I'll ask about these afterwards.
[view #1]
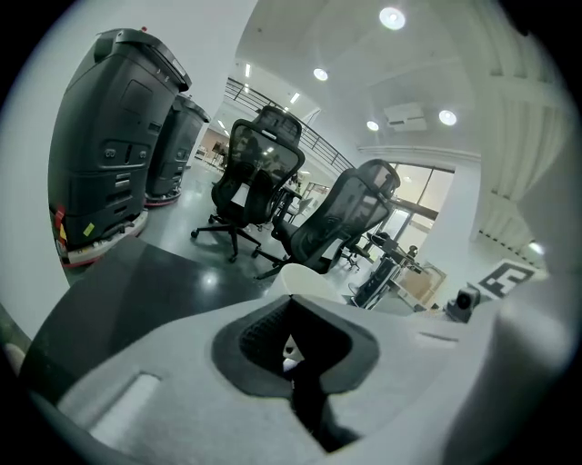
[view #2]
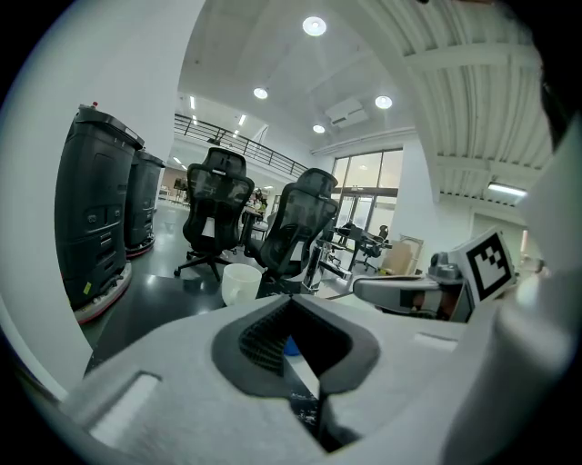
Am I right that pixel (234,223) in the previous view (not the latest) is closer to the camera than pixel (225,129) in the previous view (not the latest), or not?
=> Yes
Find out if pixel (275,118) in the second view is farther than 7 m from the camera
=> No
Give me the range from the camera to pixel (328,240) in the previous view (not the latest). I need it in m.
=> 0.8 m
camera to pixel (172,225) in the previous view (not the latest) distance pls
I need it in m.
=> 1.0 m
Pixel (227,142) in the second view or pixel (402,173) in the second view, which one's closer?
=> Pixel (402,173) in the second view
